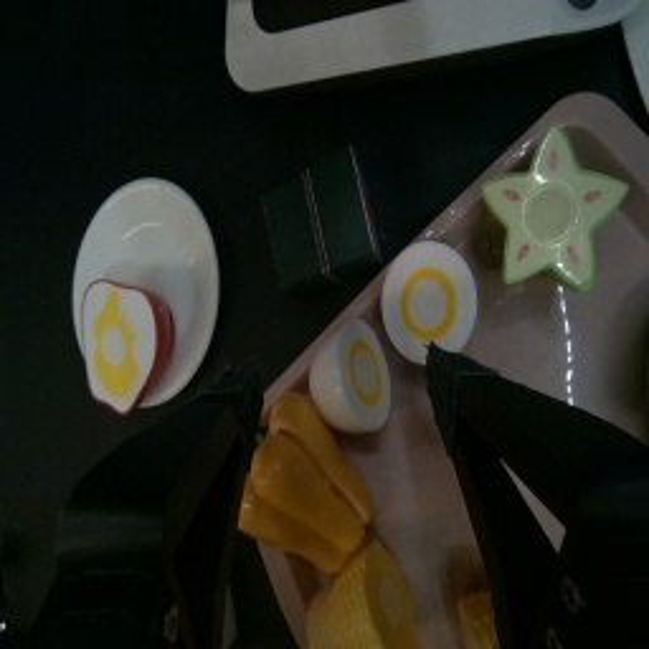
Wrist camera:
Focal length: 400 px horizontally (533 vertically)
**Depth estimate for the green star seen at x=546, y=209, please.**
~6.1 inches

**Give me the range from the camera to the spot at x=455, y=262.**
~6.4 inches

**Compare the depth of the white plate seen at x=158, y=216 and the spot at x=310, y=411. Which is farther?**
the white plate seen at x=158, y=216

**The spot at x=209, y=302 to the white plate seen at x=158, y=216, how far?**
~2.2 inches

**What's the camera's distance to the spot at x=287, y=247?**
~7.0 inches

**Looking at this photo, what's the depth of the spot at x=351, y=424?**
~6.7 inches

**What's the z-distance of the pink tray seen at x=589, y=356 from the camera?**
~6.8 inches

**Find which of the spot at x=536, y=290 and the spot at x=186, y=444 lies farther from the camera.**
the spot at x=536, y=290

